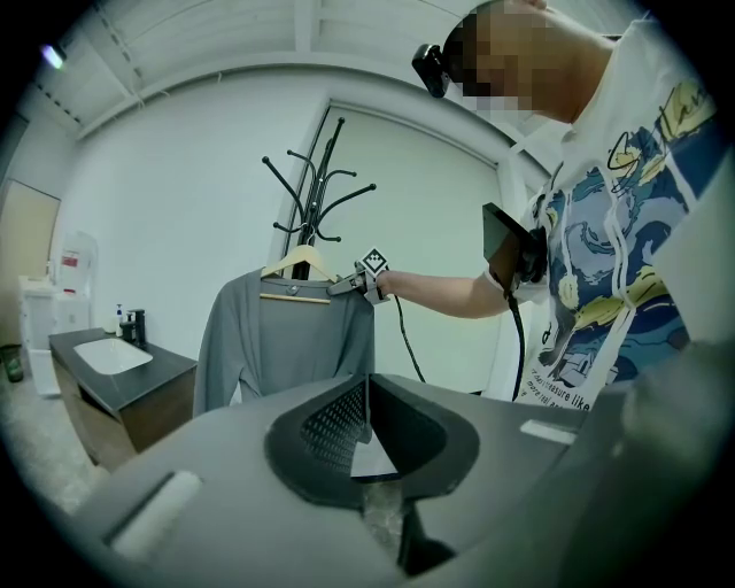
Measured from the camera, point (462,187) is 106.8 centimetres away.
Between point (447,255) and point (316,347), the nearer to the camera turns out to be point (316,347).
Of point (291,346) and point (424,265), the lower depth value goes to point (291,346).
The distance of point (447,255) from point (291,346) is about 99.1 centimetres.
The distance from the camera to point (345,270) is 90.5 centimetres.
The photo places point (454,188) at a depth of 105.2 centimetres.
